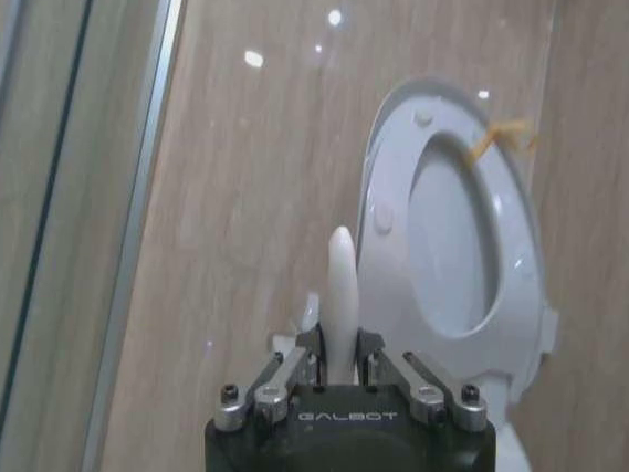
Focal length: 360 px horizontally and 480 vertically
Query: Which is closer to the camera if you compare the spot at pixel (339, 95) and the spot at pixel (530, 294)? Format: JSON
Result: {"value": "spot at pixel (530, 294)"}
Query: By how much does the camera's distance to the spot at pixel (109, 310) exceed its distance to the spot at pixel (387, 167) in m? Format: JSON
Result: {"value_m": 0.172}
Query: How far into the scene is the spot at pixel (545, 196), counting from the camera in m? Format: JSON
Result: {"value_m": 1.084}
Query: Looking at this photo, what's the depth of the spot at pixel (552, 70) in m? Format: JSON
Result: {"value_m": 1.133}
